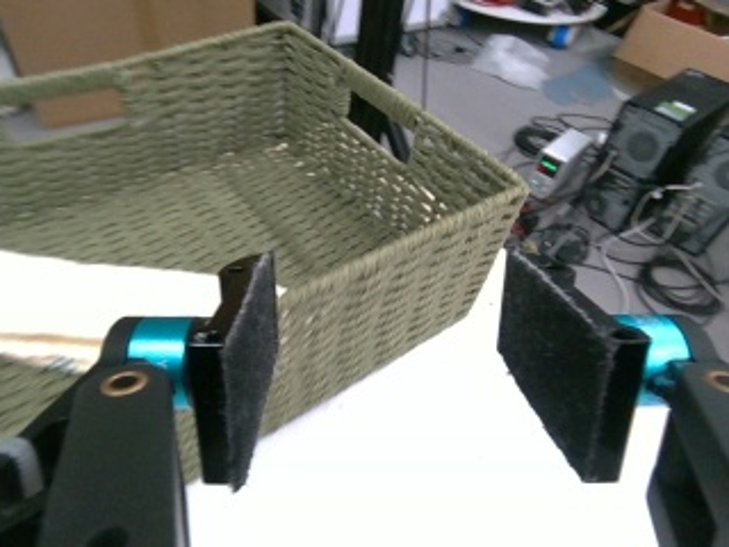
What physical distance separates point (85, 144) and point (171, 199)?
0.076 m

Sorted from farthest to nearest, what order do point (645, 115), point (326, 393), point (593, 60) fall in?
point (593, 60)
point (645, 115)
point (326, 393)

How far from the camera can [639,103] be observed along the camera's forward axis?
1.313 meters

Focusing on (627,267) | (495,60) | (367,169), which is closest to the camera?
(367,169)

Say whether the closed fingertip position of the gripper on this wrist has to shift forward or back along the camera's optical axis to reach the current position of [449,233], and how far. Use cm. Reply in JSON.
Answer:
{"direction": "forward", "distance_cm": 14.8}

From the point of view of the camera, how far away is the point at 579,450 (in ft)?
0.267

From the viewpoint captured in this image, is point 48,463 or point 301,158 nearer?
point 48,463

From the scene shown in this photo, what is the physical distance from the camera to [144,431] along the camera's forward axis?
0.055 metres

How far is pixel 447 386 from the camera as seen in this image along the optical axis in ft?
1.077

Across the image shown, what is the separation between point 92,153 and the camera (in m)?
0.371

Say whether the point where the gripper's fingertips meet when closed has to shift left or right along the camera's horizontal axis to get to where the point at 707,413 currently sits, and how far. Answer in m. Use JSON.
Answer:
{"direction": "right", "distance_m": 0.038}

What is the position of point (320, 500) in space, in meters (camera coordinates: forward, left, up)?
(0.269, 0.025, -0.124)

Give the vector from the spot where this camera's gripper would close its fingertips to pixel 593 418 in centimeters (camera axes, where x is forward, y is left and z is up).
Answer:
(-3.6, -3.2, -1.6)

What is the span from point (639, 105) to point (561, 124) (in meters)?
0.679

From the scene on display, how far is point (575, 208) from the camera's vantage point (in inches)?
59.81

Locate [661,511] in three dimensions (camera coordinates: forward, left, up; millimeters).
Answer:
(72, -42, -34)

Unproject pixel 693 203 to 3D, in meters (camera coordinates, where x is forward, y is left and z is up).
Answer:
(1.396, -0.900, 0.191)

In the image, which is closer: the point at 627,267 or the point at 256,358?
the point at 256,358

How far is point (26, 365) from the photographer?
0.291m

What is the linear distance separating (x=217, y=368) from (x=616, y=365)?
0.186ft

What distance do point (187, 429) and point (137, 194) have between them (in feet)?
0.830

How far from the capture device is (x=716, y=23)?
2.125m

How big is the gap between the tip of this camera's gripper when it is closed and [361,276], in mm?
119

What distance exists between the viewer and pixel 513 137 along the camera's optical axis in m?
1.837

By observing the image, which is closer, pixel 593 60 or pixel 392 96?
pixel 392 96

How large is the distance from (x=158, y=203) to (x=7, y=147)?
110 millimetres

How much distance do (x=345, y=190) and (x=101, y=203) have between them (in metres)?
0.203
